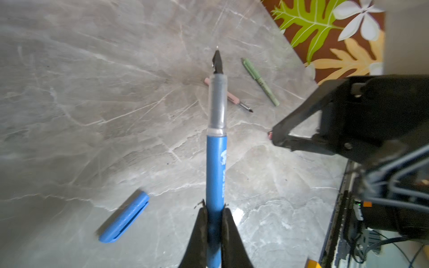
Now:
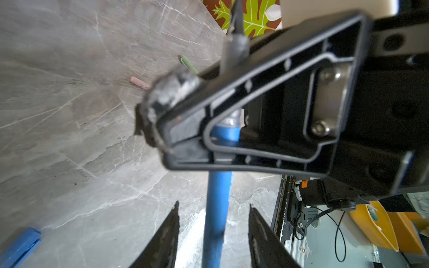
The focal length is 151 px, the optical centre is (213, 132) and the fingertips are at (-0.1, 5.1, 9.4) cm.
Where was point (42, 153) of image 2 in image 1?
[148, 136]
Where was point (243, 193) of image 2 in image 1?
[298, 199]
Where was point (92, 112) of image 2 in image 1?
[178, 107]
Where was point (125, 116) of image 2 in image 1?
[200, 112]
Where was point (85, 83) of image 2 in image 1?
[174, 83]
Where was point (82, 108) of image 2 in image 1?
[171, 103]
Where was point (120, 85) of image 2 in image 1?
[197, 85]
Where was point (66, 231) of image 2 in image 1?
[162, 199]
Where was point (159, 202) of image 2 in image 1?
[225, 191]
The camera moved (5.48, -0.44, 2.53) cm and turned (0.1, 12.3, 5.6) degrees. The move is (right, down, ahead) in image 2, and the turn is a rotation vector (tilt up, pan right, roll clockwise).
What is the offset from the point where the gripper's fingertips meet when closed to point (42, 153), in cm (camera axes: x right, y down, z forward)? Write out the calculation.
Same point in image 1: (148, 136)
Lens distortion: small
With the camera's turn undone = (148, 136) rotated by (-0.1, -12.3, -5.6) degrees = (106, 146)
Disparity in x = 106 - 42 = 64 px
Pixels from centre = 106 - 213 = -107 px
Depth = (focal length * move right - pixels from centre * move ahead) / disparity = (151 * 5.48 - (-107) * 2.53) / 64 = (827.48 - (-270.71)) / 64 = 1098.19 / 64 = 17.2 cm
Right of the camera ≈ -19.6 cm
Down from the camera ≈ 2.2 cm
Offset = (right, down, depth) - fingertips = (-19.6, 2.2, 17.2) - (-0.1, 5.1, 9.4) = (-19.5, -2.9, 7.8) cm
If I closed now, would that point be between the fingertips? no
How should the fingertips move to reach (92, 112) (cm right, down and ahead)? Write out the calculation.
Same point in image 1: (178, 107)
Lens distortion: small
With the camera's turn undone = (178, 107) rotated by (-0.1, -12.3, -5.6) degrees = (139, 111)
Disparity in x = 139 - 92 = 47 px
Pixels from centre = 139 - 213 = -74 px
Depth = (focal length * move right - pixels from centre * move ahead) / disparity = (151 * 5.48 - (-74) * 2.53) / 47 = (827.48 - (-187.22)) / 47 = 1014.7 / 47 = 21.6 cm
Right of the camera ≈ -17.4 cm
Down from the camera ≈ -2.7 cm
Offset = (right, down, depth) - fingertips = (-17.4, -2.7, 21.6) - (-0.1, 5.1, 9.4) = (-17.3, -7.8, 12.2) cm
If I closed now, would that point be between the fingertips? no
